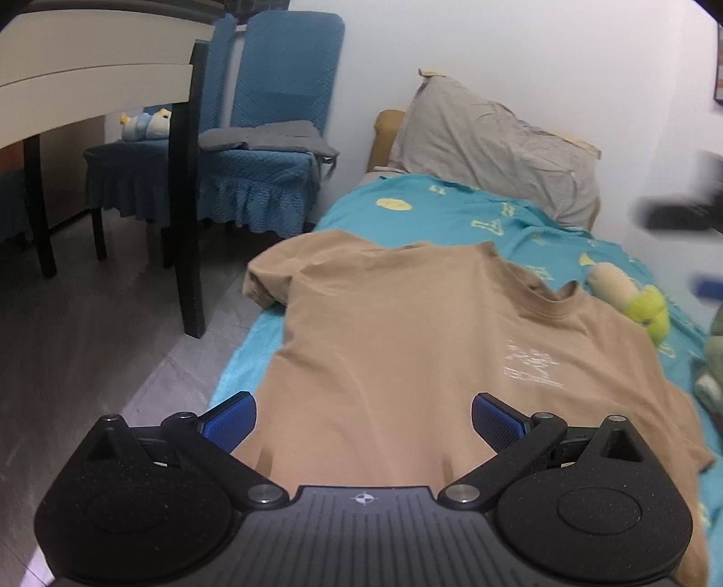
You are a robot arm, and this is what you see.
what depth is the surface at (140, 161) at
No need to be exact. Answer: Looks like 0.77m.
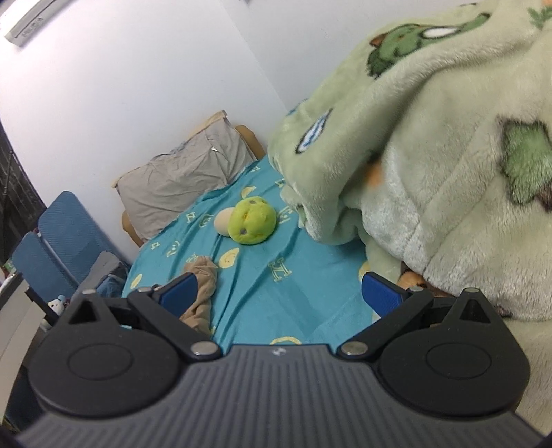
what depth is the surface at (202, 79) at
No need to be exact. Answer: Looks like 1.20m.
